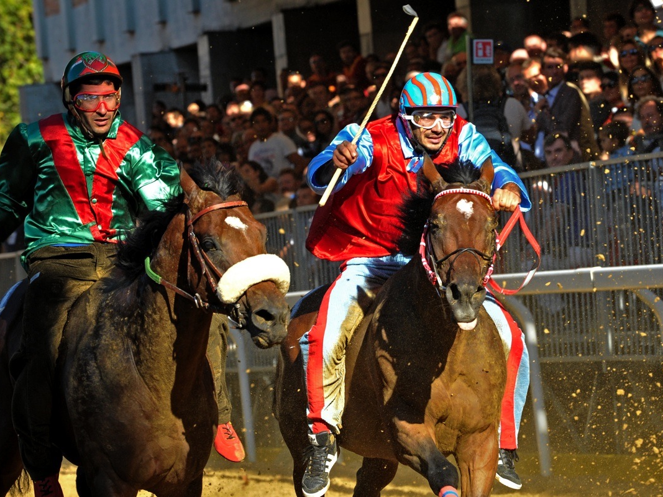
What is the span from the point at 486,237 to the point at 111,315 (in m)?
1.78

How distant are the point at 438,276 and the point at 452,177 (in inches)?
30.3

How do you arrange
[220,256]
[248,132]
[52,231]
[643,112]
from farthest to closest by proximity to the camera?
[248,132], [643,112], [52,231], [220,256]

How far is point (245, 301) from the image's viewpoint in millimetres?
8249

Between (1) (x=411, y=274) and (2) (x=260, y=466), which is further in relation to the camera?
(2) (x=260, y=466)

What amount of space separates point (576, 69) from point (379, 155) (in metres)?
6.27

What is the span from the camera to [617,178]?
44.0ft

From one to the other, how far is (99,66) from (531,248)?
460cm

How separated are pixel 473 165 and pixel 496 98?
300 inches

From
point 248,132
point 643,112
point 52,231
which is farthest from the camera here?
point 248,132

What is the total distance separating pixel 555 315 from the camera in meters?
13.8

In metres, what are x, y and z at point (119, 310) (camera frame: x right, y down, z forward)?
(-0.95, 0.28, 9.64)

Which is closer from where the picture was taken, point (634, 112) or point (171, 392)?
point (171, 392)

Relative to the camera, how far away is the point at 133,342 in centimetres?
944

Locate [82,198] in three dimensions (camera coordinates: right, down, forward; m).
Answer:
(-1.22, -0.24, 10.49)

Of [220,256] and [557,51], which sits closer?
[220,256]

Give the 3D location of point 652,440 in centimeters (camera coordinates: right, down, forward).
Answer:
(193, 116, 1295)

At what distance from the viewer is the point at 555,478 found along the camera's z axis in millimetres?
13380

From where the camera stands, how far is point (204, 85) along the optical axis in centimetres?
3240

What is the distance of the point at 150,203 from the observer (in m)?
10.3

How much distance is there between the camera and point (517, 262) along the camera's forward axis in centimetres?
1419

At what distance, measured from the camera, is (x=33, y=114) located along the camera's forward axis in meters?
41.4

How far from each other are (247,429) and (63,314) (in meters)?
5.91
